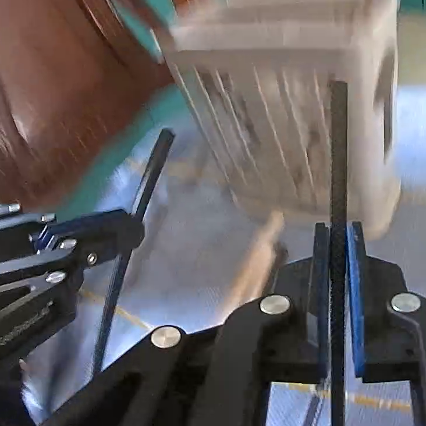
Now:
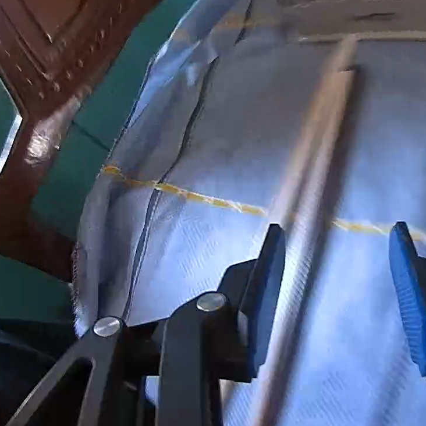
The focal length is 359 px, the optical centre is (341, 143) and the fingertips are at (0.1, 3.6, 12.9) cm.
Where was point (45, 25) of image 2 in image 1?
[27, 139]
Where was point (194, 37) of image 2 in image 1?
[147, 171]
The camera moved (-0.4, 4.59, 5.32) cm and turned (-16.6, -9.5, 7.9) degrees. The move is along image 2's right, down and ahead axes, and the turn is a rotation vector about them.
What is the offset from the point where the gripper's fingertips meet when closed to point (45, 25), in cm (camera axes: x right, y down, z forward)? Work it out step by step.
Same point in image 1: (27, 139)
Lens distortion: significant, but it mostly cancels in the depth
Corrected for the turn = (27, 139) rotated by (16.6, 9.5, -7.9) degrees = (108, 75)
Shift in x = 108 - 45 = 63 px
Pixels from centre = 108 - 341 = -233 px
Depth = (focal length * move right - pixels from centre * move ahead) / shift = (359 * (-0.4) - (-233) * 5.32) / 63 = (-143.6 - (-1239.56)) / 63 = 1095.96 / 63 = 17.4 cm
Right of the camera ≈ -20.5 cm
Down from the camera ≈ -8.2 cm
From the fingertips = (right, down, depth) - fingertips = (-20.5, -8.2, 17.4) - (0.1, 3.6, 12.9) = (-20.6, -11.8, 4.5) cm
Between the fingers? no
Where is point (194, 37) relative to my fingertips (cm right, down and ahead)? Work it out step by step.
Same point in image 1: (147, 171)
Lens distortion: too large to triangulate
Depth by eye ≈ 27.9 cm
Right of the camera ≈ -12.5 cm
Down from the camera ≈ -9.1 cm
From the fingertips = (right, down, depth) - fingertips = (-12.5, -9.1, 27.9) - (0.1, 3.6, 12.9) = (-12.6, -12.7, 15.0) cm
Between the fingers? no
